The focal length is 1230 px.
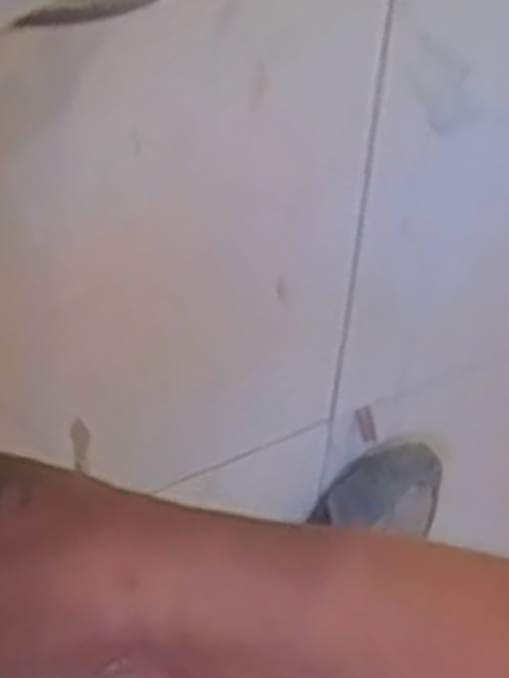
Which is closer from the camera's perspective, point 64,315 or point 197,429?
point 64,315

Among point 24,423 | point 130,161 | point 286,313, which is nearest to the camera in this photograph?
point 130,161

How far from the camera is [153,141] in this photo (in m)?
0.56

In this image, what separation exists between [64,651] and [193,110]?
12.02 inches

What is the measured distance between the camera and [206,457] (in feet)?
2.33

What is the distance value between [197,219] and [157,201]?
2.8cm

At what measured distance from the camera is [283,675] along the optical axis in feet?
1.04

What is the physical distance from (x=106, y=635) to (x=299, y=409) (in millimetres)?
426

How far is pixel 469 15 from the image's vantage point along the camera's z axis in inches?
39.33

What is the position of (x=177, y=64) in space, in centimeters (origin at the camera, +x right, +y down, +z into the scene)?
(-3.3, -11.6, 54.6)

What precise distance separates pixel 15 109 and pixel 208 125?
98 millimetres

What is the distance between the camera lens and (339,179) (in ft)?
2.06

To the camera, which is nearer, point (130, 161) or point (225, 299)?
point (130, 161)

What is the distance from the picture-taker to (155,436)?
0.68m

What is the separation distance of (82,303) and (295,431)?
197mm

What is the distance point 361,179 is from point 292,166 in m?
0.04

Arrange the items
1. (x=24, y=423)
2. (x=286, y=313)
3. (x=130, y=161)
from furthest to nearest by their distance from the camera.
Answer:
(x=286, y=313) → (x=24, y=423) → (x=130, y=161)

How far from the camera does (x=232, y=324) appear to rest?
66.3cm

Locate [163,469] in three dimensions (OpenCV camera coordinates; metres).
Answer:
(-0.051, 0.074, 0.691)

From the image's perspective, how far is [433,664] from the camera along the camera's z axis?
12.05 inches

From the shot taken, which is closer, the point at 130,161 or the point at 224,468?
the point at 130,161

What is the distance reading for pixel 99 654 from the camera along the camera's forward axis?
31.9 centimetres

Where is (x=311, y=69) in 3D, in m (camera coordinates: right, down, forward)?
(0.026, -0.122, 0.586)
